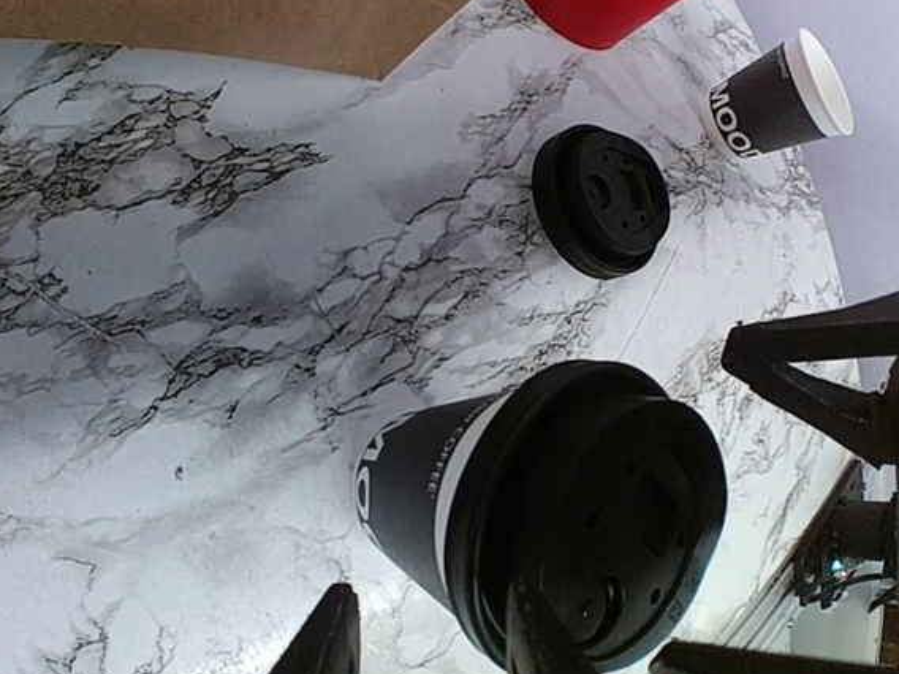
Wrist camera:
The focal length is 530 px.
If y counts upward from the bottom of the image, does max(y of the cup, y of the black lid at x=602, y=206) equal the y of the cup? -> yes
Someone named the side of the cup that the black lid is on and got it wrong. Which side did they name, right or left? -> right
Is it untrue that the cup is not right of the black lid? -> yes
